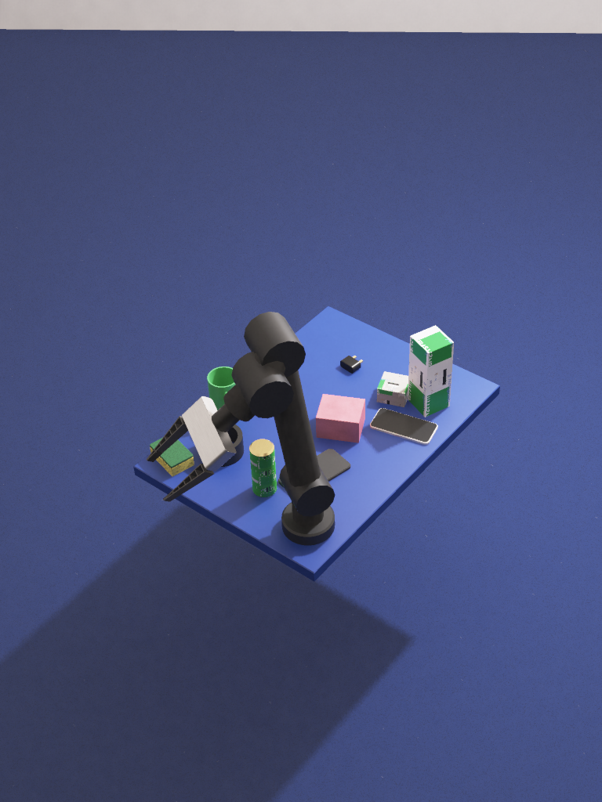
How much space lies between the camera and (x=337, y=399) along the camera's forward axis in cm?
291.1

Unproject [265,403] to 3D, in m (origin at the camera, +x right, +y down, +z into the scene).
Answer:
(-0.064, 0.005, 2.296)

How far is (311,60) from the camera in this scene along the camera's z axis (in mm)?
5590

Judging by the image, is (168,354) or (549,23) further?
(549,23)

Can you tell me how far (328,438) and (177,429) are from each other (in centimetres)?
56.7

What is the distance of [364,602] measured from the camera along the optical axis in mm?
3388

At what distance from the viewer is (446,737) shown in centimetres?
308.0

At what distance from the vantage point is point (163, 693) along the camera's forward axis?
10.489 feet

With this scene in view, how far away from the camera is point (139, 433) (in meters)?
3.891

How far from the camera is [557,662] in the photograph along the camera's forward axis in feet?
10.593

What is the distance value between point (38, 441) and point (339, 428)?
52.55 inches

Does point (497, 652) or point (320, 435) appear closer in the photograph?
point (320, 435)

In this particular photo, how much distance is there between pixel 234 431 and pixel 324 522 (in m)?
0.339

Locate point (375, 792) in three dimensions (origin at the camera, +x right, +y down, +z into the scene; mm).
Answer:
(174, 913, 2977)

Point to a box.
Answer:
(340, 418)

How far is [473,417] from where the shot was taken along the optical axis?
2.974 m

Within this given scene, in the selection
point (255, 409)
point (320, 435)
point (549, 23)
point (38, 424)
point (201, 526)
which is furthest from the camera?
point (549, 23)

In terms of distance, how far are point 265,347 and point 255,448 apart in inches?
17.81
